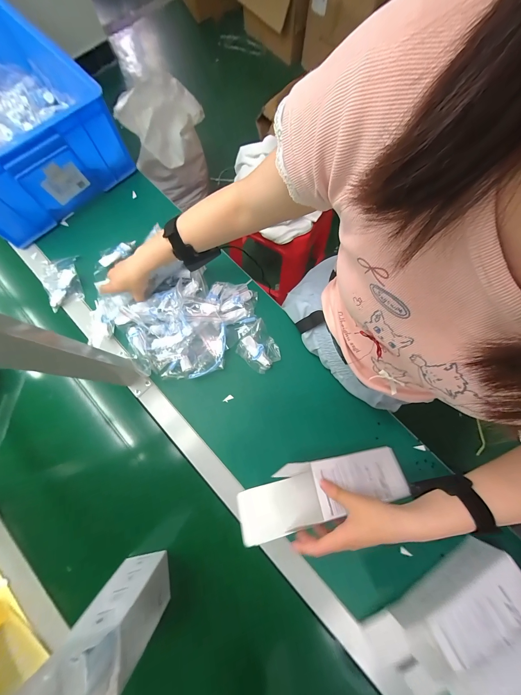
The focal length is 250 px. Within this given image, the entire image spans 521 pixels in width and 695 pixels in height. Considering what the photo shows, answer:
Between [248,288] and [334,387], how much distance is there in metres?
0.273

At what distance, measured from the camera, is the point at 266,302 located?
21.56 inches

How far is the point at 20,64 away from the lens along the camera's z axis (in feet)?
2.016

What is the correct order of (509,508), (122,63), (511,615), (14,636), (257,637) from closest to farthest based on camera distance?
(509,508) < (511,615) < (14,636) < (257,637) < (122,63)

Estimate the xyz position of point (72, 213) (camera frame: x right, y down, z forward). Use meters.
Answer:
(-0.431, -0.307, 0.583)

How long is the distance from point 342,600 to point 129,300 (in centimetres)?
66.1

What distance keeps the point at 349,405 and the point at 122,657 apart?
1.508 ft

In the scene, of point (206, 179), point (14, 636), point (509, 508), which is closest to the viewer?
point (509, 508)

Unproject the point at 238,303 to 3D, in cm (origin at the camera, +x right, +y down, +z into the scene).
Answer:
(-4.6, -9.1, 53.0)

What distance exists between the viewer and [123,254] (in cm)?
55.6

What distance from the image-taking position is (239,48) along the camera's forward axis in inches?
71.45

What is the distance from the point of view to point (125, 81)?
1753 mm

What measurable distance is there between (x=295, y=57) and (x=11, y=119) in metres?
2.154

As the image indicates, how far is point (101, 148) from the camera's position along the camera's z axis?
1.752 feet

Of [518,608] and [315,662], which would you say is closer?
[518,608]

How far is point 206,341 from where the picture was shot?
1.644 ft

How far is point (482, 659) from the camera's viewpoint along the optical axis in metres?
0.343

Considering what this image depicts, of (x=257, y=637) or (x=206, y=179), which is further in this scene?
(x=206, y=179)

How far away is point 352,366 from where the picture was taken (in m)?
0.361

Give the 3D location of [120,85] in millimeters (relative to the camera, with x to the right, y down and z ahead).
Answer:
(-967, -1802, 1752)

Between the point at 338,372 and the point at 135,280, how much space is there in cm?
39.5

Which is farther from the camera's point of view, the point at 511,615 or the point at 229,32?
the point at 229,32

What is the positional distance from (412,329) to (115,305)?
1.717 ft
